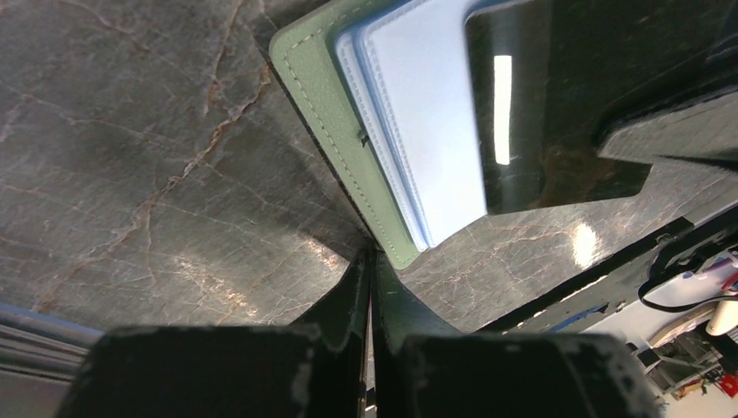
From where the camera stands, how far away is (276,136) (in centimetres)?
9.8

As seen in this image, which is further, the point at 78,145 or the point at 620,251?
the point at 620,251

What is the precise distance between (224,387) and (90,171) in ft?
0.263

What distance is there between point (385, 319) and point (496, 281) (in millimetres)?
155

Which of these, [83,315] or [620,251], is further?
[620,251]

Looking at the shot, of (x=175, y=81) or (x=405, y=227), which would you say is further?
(x=405, y=227)

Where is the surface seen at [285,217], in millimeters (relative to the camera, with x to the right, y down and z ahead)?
(-28, 2, 119)

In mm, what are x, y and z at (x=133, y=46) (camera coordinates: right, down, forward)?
(-47, -32, 72)

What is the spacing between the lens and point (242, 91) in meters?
0.087

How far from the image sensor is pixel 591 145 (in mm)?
114

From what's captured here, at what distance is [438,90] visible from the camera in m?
0.095

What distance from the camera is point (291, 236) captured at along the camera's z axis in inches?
4.96

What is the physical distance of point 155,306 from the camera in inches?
4.89

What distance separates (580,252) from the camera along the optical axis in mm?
240

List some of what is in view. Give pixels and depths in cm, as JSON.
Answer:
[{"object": "glossy black credit card", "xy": [557, 104], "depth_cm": 10.3}]

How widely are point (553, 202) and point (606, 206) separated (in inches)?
3.76

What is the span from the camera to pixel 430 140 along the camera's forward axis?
0.348ft

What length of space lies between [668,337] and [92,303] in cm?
76.7
